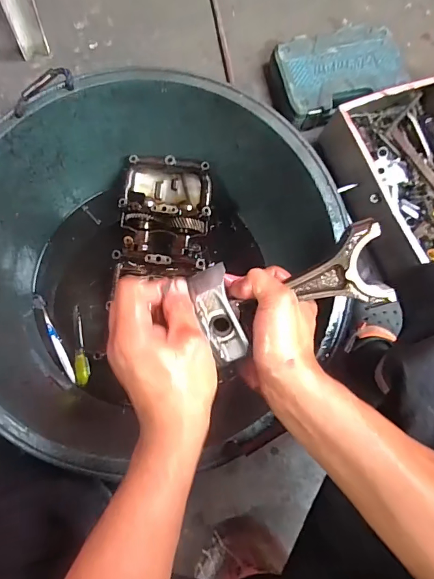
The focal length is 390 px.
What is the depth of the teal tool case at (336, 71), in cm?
89.3
